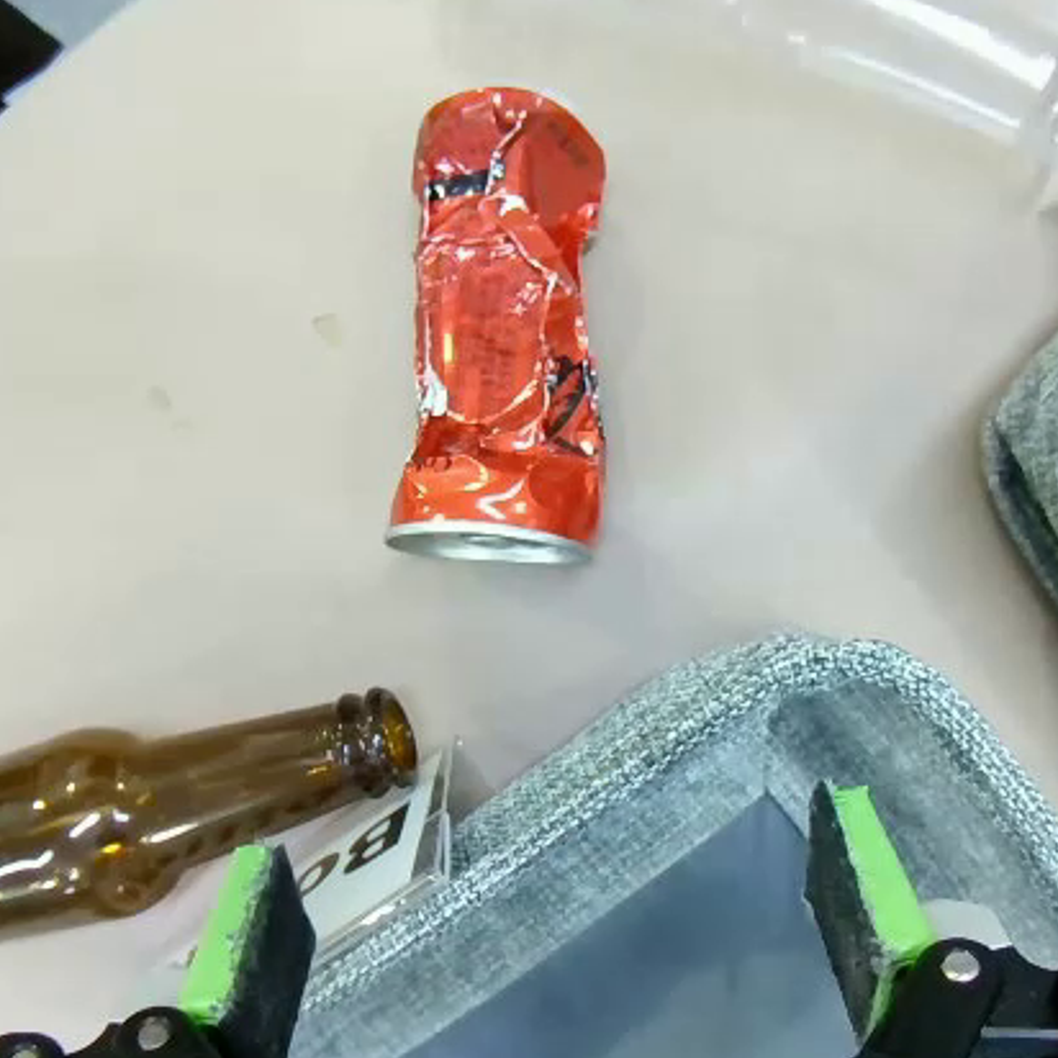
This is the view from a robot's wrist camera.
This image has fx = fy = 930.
| object width the shiny red crushed can | 4.3cm |
| camera range to the shiny red crushed can | 21.8cm |
